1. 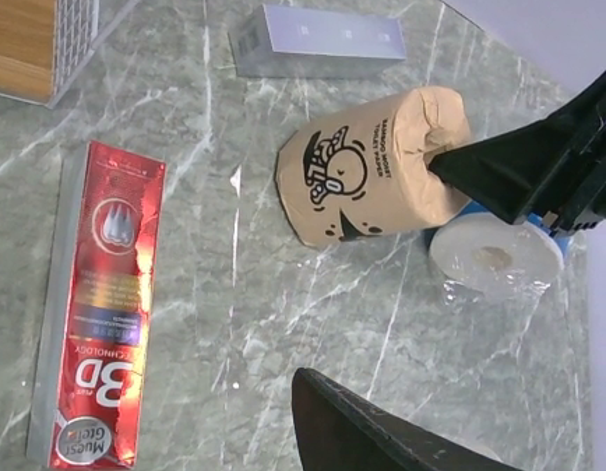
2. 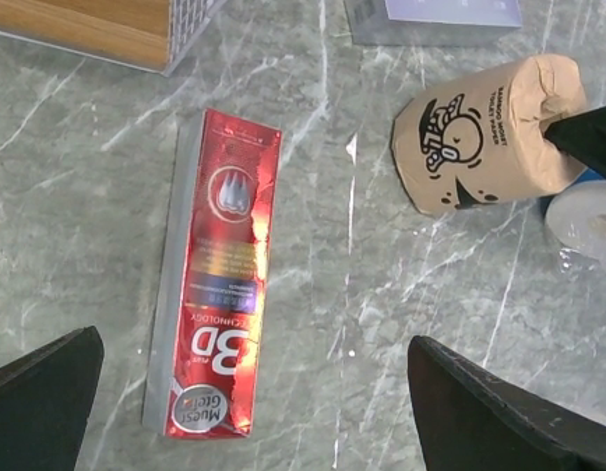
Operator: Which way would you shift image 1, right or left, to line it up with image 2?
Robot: right
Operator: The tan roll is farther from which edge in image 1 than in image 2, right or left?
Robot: right
